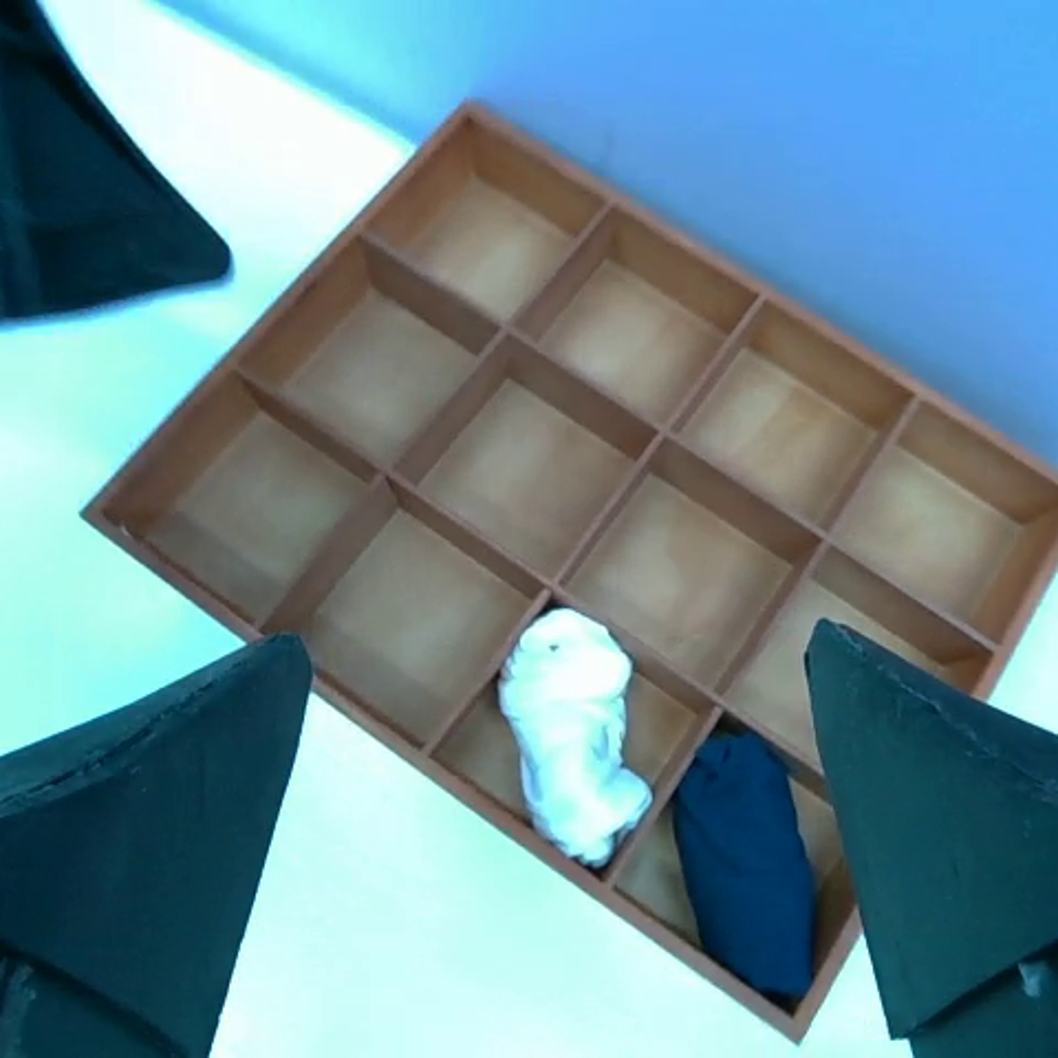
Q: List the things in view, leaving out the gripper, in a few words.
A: Divided wooden box, white cloth bundle, dark blue cloth bundle
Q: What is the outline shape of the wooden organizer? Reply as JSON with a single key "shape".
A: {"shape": "rectangle"}
Q: Does the soft pale roll located at (x=571, y=739) surpass 3 centimeters in width? (yes/no)
A: yes
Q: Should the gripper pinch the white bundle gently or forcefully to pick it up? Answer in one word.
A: Gently
